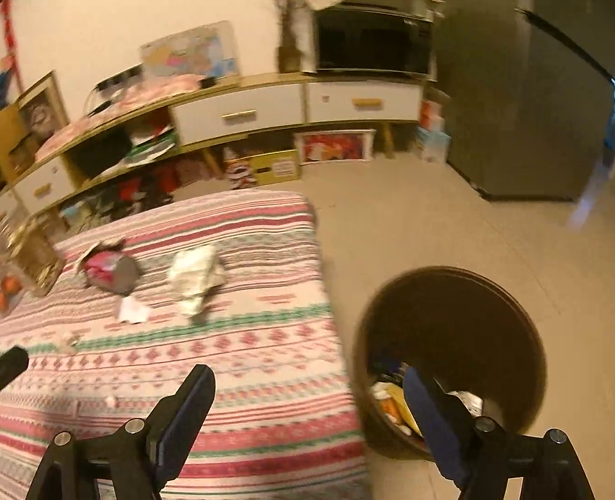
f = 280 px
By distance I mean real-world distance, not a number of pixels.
**Question:** dist the spot at (130, 427) to the spot at (111, 256)?
**Answer:** about 0.320 m

**Question:** From the camera, how far is the spot at (165, 201)?
**Answer:** about 1.058 m

**Question:** If I'm looking through this camera, how far away is the spot at (130, 427)?
**Answer:** about 0.060 m

**Question:** Let me know the depth of the spot at (489, 101).
**Answer:** about 0.790 m

**Question:** Estimate depth: the spot at (512, 234).
**Answer:** about 0.836 m

**Question:** Any idea how far the spot at (257, 252) is from the spot at (489, 101)?
**Answer:** about 1.030 m

**Question:** Find the real distance, not the image one, between the spot at (165, 201) and the spot at (142, 289).
**Answer:** about 0.860 m

